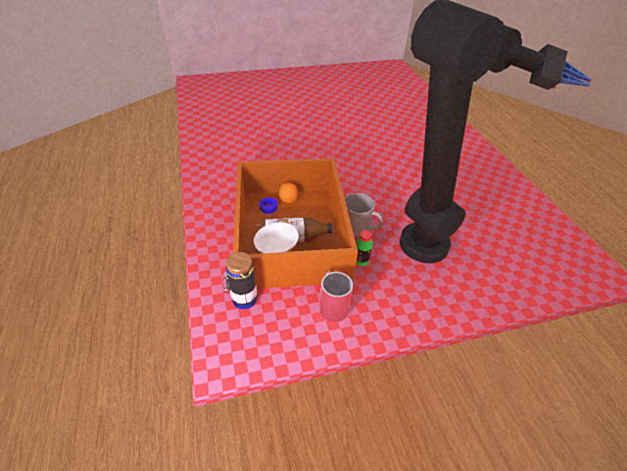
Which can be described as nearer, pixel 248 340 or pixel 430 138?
pixel 430 138

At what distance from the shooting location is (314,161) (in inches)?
48.45

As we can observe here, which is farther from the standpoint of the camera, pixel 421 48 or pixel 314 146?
pixel 314 146

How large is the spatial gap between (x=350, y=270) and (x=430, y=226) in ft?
0.769

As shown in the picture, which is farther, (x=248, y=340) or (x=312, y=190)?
(x=312, y=190)

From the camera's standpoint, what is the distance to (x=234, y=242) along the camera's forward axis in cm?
97.1

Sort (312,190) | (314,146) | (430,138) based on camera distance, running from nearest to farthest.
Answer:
1. (430,138)
2. (312,190)
3. (314,146)

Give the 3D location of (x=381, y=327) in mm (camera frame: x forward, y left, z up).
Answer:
(954, -164, -220)

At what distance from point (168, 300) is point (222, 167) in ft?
3.154

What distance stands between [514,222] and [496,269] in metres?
0.231

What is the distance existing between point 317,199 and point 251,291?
454 millimetres

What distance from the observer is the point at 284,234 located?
3.549 feet

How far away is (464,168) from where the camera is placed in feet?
4.718

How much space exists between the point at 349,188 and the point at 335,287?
460 mm

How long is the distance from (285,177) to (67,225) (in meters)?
1.813

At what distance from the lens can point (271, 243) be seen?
3.500ft

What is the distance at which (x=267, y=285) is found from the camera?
101.7 cm

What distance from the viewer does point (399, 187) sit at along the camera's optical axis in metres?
1.344

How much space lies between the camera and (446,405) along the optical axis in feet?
5.576

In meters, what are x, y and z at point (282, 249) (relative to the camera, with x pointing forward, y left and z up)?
(1.046, 0.081, -0.037)

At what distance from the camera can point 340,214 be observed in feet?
3.644

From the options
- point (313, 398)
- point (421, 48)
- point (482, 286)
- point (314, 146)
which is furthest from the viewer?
point (313, 398)

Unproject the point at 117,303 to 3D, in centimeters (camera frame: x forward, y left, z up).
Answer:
(201.4, 99.7, -34.6)
